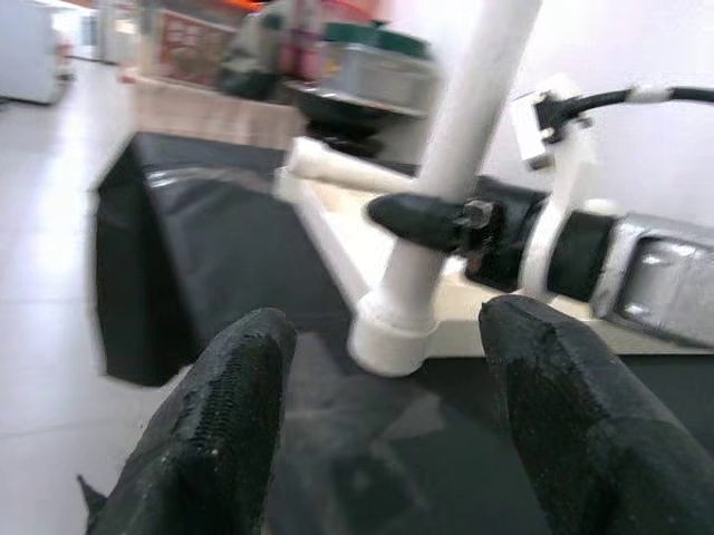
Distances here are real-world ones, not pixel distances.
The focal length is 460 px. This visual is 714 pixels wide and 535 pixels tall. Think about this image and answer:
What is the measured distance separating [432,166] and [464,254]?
54 millimetres

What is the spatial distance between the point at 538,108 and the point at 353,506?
219 millimetres

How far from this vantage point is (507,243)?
251 millimetres

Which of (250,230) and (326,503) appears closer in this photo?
(326,503)

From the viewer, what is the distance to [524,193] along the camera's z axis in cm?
25.8

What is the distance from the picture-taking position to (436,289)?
0.292 metres

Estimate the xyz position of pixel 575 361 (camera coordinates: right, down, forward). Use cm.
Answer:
(3.2, 1.4, 6.8)

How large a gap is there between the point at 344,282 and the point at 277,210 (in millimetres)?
189

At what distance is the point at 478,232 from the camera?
9.61 inches

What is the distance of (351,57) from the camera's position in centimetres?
118.2

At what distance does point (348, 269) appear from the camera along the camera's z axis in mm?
381

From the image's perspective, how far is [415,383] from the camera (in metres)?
0.306

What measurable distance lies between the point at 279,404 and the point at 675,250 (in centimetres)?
18.9

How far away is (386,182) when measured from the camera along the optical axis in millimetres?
548

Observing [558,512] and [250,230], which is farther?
[250,230]

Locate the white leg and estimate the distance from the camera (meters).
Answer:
[470,122], 0.242 meters

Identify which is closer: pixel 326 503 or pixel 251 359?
pixel 251 359

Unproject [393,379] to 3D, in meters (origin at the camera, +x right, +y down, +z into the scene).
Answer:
(0.021, 0.077, 0.304)
